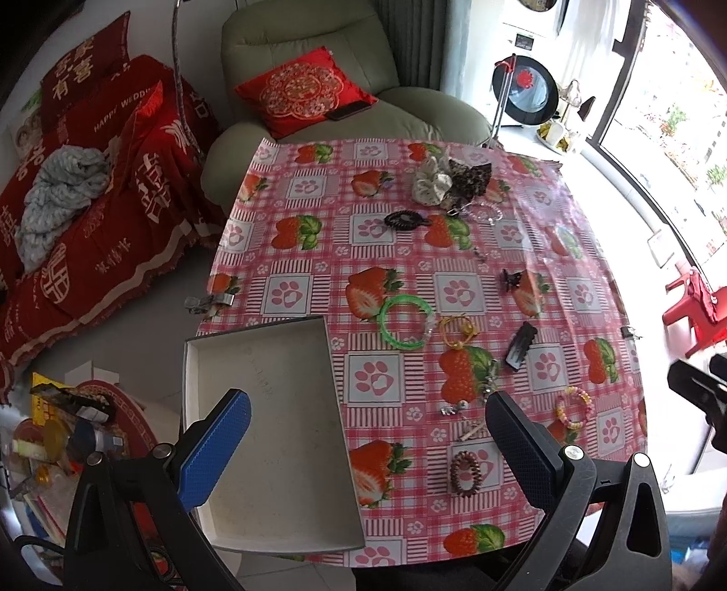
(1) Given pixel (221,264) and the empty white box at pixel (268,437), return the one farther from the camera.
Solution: pixel (221,264)
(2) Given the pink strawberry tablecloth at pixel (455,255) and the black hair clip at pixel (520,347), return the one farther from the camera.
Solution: the pink strawberry tablecloth
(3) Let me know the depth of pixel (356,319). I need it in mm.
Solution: about 387 mm
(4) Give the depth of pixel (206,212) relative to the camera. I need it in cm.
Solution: about 87.6 cm
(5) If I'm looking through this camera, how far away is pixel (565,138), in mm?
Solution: about 1508 mm
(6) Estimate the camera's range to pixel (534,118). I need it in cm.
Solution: about 121.6 cm
